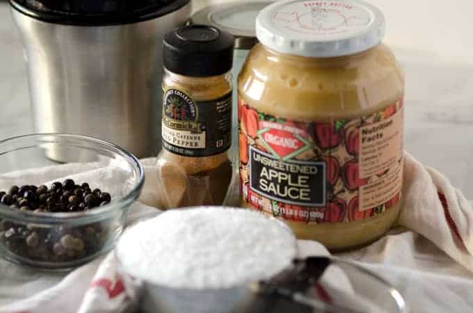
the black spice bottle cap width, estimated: 1.7 in
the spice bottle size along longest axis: 4.4 in
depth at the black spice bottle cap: 32.7 in
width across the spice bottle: 1.6 in
